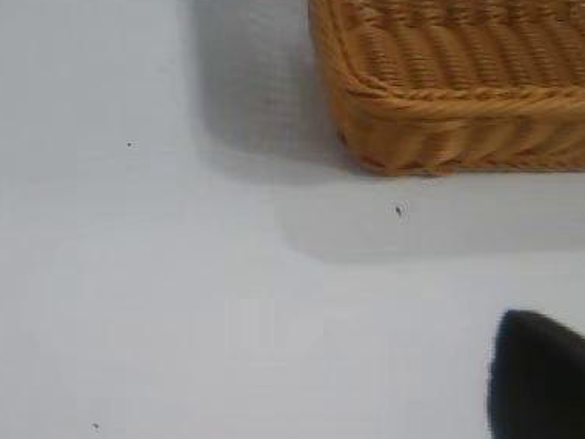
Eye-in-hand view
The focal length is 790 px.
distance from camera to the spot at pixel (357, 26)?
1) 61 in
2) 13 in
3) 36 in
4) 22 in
4)
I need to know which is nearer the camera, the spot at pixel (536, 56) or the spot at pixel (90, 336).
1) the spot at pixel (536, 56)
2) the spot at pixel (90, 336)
2)
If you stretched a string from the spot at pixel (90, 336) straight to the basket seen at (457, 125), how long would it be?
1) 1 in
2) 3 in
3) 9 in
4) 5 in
3)
